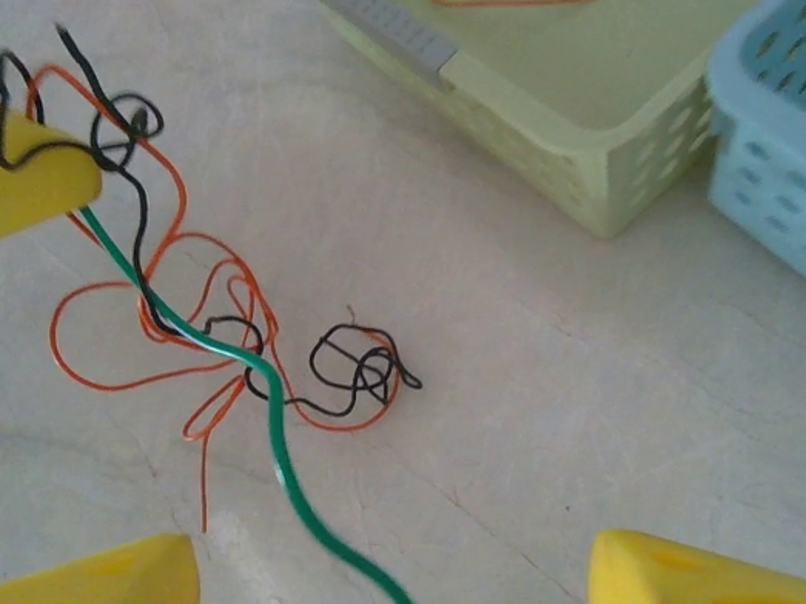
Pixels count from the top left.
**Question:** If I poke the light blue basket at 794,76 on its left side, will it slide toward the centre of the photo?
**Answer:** No

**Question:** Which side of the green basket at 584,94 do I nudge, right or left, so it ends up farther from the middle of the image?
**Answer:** Left

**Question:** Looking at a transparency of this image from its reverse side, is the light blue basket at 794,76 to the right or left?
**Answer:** Left

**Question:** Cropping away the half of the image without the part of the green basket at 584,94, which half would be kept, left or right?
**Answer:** Right

